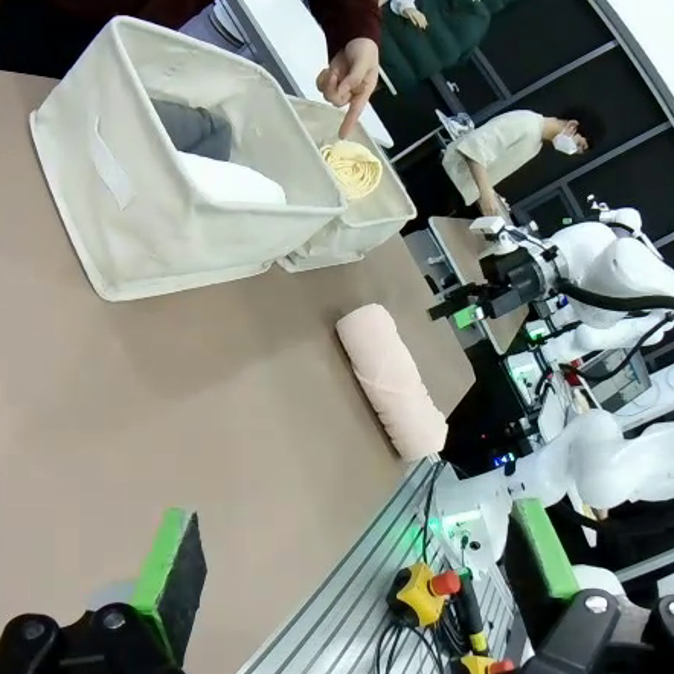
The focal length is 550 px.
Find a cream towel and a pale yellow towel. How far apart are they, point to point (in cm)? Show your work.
Cream towel: pixel (389, 380), depth ≈ 71.2 cm
Pale yellow towel: pixel (351, 170), depth ≈ 65.2 cm
Gap across the image ≈ 26.4 cm
Depth gap = 71.2 - 65.2 = 6.0 cm
Distance = √(gap across the image² + depth gap²) = √(26.4² + 6.0²) = 27.1 cm
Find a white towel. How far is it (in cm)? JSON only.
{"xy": [235, 182], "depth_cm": 54.8}
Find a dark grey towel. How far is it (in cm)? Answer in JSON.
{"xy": [195, 128], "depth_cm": 54.0}
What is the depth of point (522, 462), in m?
1.026
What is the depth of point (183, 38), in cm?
46.3
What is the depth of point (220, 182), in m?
0.525
